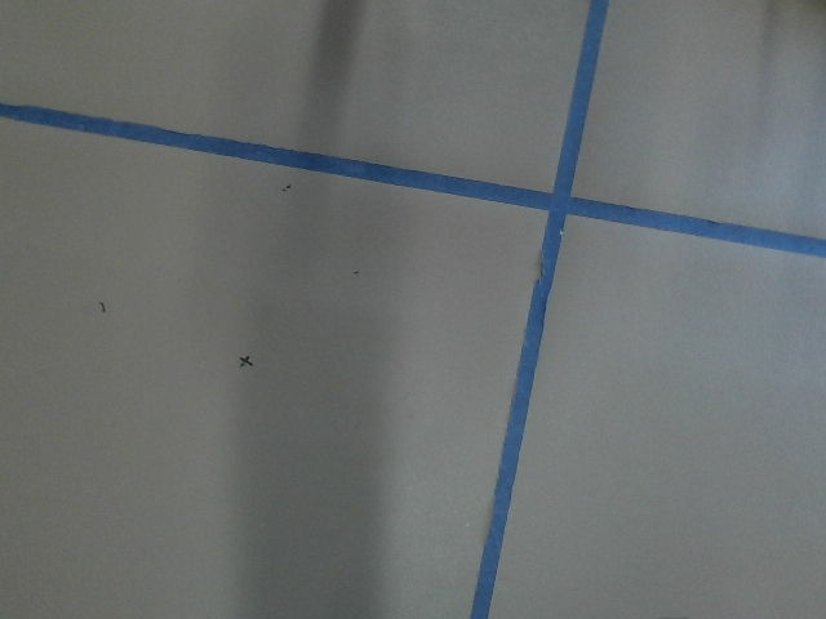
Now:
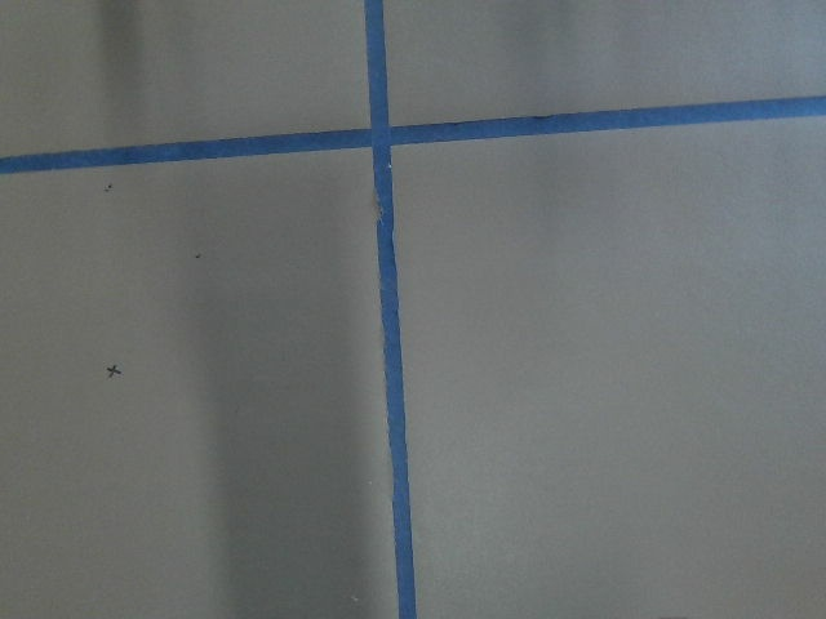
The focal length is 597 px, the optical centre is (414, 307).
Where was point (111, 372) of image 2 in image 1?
[243, 361]
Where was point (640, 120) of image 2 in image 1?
[804, 248]
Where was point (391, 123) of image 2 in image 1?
[573, 193]
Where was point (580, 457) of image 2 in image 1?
[672, 546]
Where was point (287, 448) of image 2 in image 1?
[396, 473]
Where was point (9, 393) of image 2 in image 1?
[137, 359]
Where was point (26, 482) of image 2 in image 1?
[131, 448]
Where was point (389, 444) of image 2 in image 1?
[494, 492]
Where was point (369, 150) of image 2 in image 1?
[546, 213]
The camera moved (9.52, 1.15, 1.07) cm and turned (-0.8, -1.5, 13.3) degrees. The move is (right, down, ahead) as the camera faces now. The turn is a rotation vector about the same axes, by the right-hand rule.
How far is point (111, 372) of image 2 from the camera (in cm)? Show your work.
Same point in image 1: (243, 361)
Lens distortion: small
Without the rotation = (243, 361) rotated by (0.8, 1.5, -13.3) degrees = (276, 388)
Shift in x = 276 - 111 = 165 px
Pixels from centre = 276 - 414 = -138 px
Depth = (focal length · move right - pixels from centre · move ahead) / shift = (597 · 9.52 - (-138) · 1.07) / 165 = (5683.44 - (-147.66)) / 165 = 5831.1 / 165 = 35.3 cm
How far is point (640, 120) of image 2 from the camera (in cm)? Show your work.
Same point in image 1: (804, 248)
Lens distortion: small
Without the rotation = (804, 248) rotated by (0.8, 1.5, -13.3) degrees = (802, 147)
Shift in x = 802 - 640 = 162 px
Pixels from centre = 802 - 414 = 388 px
Depth = (focal length · move right - pixels from centre · move ahead) / shift = (597 · 9.52 - 388 · 1.07) / 162 = (5683.44 - 415.16) / 162 = 5268.28 / 162 = 32.5 cm
